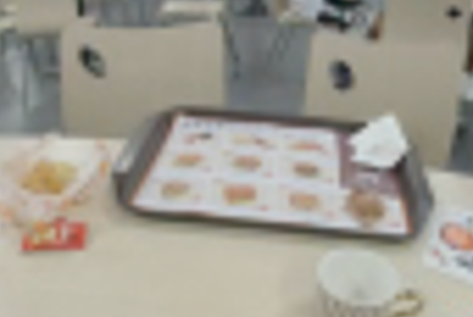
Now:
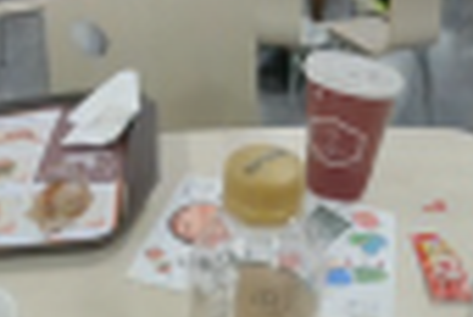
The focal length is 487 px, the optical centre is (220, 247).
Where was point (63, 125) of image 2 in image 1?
[346, 146]
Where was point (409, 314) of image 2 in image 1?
out of view
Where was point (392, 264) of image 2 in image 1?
out of view
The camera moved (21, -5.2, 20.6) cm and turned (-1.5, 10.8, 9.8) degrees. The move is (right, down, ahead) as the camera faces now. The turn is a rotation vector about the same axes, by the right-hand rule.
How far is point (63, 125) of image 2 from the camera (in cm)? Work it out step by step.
Same point in image 1: (346, 146)
Lens distortion: too large to triangulate
Depth ≈ 55.2 cm
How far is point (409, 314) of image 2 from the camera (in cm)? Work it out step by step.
Same point in image 1: out of view, so can't triangulate
Depth ≈ 36.0 cm
